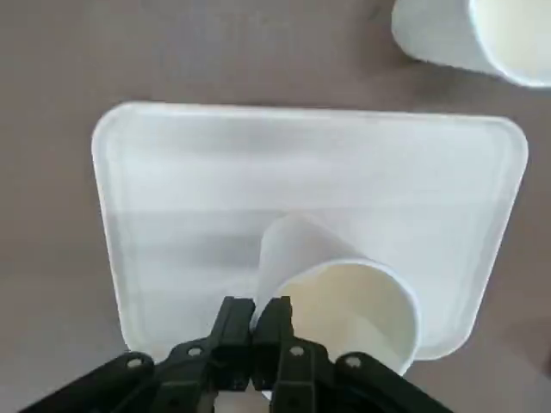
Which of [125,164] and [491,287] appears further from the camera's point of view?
[491,287]

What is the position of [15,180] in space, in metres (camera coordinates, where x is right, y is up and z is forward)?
(-0.185, 0.021, 0.233)

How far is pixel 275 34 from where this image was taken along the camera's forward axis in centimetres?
21.0

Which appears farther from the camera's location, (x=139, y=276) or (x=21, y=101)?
(x=139, y=276)

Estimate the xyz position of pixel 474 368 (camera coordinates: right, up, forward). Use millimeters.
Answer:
(195, -158, 328)

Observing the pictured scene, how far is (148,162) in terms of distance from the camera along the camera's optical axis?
231 mm

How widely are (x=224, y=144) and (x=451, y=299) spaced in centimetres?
23.5

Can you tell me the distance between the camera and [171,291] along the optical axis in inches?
10.65

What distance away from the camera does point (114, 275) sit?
261 mm

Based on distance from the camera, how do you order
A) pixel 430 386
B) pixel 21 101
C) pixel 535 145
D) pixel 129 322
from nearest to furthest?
pixel 21 101
pixel 535 145
pixel 129 322
pixel 430 386

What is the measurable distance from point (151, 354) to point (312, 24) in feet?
0.957

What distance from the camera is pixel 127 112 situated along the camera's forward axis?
0.714 ft

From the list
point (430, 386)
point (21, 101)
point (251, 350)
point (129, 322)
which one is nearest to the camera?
point (251, 350)

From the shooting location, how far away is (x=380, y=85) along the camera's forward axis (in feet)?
0.737

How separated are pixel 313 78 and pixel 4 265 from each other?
0.271m

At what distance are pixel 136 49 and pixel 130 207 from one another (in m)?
0.107

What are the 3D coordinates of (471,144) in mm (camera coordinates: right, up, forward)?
(141, 48, 241)

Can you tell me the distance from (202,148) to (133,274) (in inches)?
4.59

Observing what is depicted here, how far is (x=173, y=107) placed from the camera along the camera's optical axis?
0.219m

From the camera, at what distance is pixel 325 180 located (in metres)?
0.245

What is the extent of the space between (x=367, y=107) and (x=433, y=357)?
0.786 ft

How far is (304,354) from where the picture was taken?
0.097 metres
